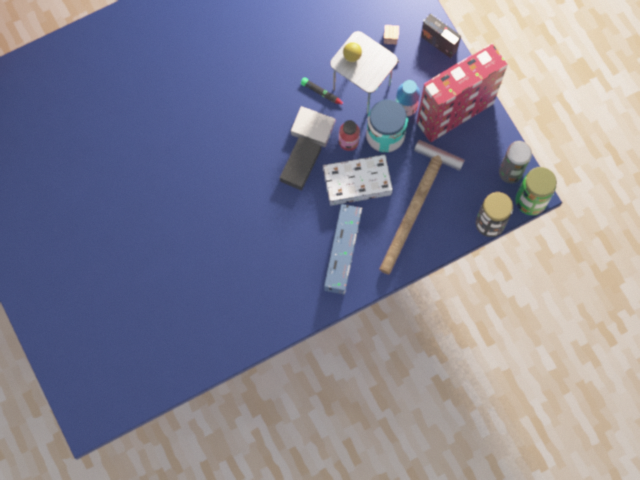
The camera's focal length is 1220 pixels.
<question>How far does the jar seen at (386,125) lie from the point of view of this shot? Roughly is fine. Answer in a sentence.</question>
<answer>Along the camera's viewing axis, the jar seen at (386,125) is 262cm out.</answer>
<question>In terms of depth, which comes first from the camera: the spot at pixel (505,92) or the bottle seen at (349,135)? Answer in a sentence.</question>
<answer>Of the two, the spot at pixel (505,92) and the bottle seen at (349,135), the one nearest the camera is the bottle seen at (349,135).</answer>
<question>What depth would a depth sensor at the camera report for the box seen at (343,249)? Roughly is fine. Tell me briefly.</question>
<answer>The box seen at (343,249) sits 262cm from the camera.</answer>
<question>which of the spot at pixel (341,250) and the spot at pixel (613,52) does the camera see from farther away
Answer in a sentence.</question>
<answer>Checking the spot at pixel (341,250) against the spot at pixel (613,52), the farther from the camera turns out to be the spot at pixel (613,52).</answer>
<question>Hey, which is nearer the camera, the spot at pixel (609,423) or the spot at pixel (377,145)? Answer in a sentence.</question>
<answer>Of the spot at pixel (609,423) and the spot at pixel (377,145), the one in front from the camera's view is the spot at pixel (377,145).</answer>
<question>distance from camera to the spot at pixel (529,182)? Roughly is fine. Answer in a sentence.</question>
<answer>The camera is separated from the spot at pixel (529,182) by 255cm.</answer>
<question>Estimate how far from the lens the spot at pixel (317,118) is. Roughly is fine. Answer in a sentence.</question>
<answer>Relative to the camera, the spot at pixel (317,118) sits at a depth of 271cm.</answer>
